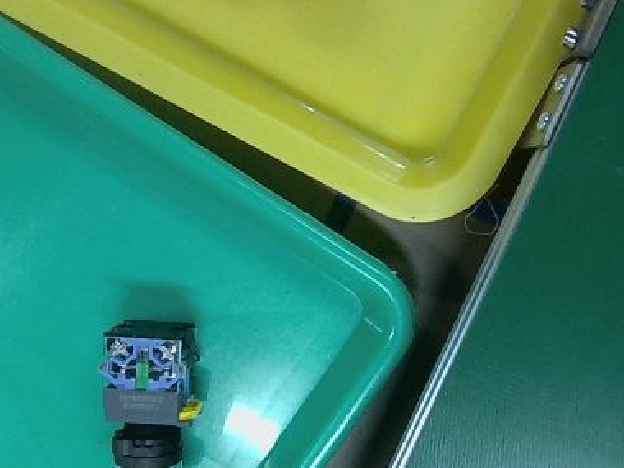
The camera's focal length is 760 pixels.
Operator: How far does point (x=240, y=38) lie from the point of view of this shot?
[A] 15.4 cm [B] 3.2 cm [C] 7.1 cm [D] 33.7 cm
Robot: D
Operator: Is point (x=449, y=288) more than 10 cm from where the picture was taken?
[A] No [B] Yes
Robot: B
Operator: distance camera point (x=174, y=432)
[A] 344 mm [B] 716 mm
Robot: A
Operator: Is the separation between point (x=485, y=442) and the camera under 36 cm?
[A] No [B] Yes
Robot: B
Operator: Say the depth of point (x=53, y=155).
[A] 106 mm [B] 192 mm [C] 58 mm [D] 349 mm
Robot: D
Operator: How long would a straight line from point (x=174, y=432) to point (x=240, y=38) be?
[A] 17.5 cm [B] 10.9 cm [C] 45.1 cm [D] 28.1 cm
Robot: A
